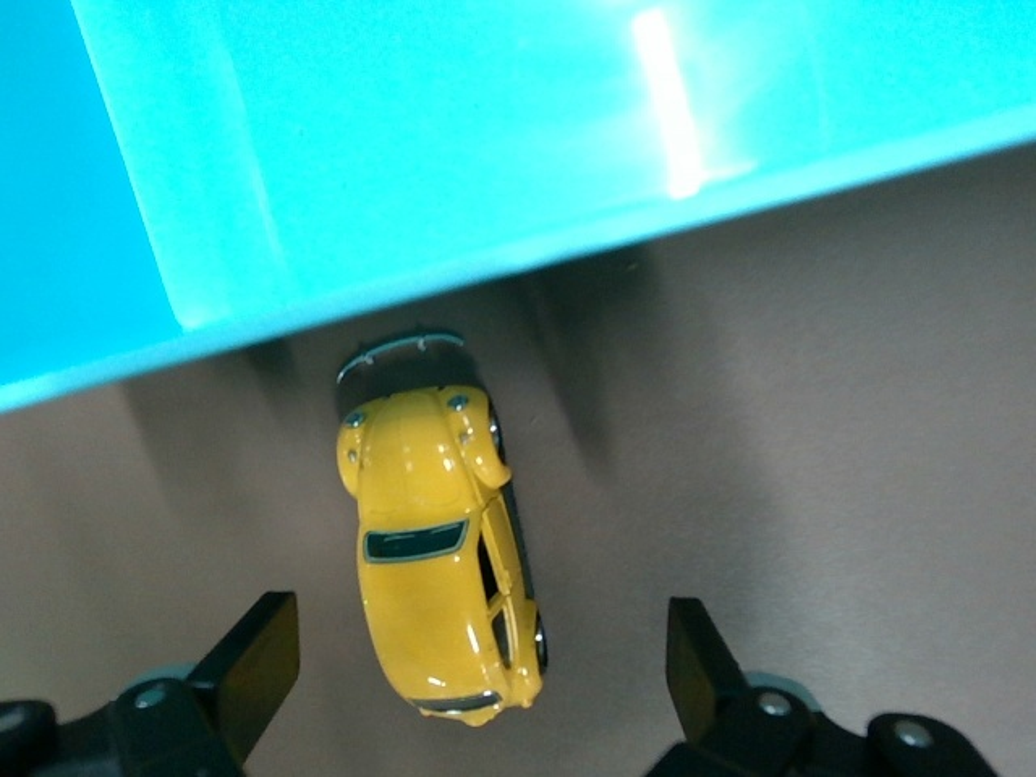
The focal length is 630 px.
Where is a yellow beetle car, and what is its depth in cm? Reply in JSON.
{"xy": [455, 624], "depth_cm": 17.2}
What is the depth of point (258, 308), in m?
0.194
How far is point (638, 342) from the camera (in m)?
0.187
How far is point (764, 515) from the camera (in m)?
0.191
